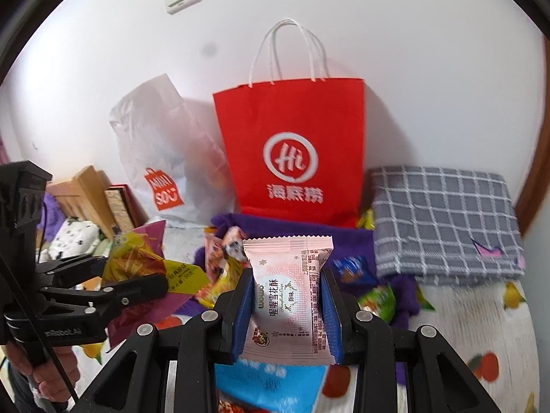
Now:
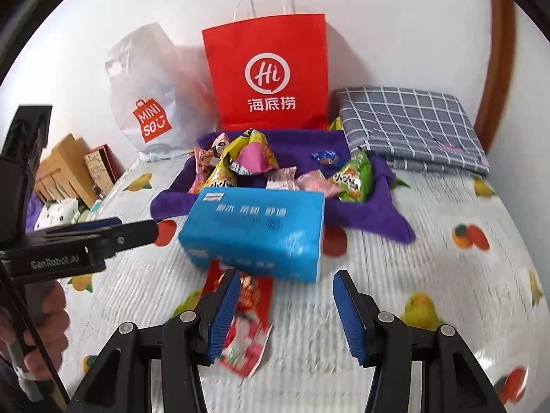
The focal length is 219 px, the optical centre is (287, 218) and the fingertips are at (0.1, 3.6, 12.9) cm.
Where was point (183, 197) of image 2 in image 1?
[189, 305]
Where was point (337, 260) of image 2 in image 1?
[334, 401]
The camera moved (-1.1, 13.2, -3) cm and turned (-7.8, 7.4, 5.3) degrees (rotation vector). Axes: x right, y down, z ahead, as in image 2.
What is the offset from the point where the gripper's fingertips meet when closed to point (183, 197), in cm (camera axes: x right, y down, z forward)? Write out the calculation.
Same point in image 1: (189, 305)
Lens distortion: too large to triangulate
Depth ≈ 29.7 cm
Right of the camera ≈ -15.3 cm
Down from the camera ≈ -3.0 cm
Offset = (right, down, depth) − fingertips = (-15.3, -3.0, 29.7) − (0.1, 3.6, 12.9) = (-15.4, -6.6, 16.8) cm
Is that point where the fingertips would close? no
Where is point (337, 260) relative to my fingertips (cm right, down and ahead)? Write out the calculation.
Same point in image 1: (334, 401)
Lens distortion: too large to triangulate
Depth ≈ 24.9 cm
Right of the camera ≈ 5.9 cm
Down from the camera ≈ 5.0 cm
Offset = (right, down, depth) − fingertips = (5.9, 5.0, 24.9) − (0.1, 3.6, 12.9) = (5.8, 1.4, 12.0) cm
Is that point where the fingertips would close? no
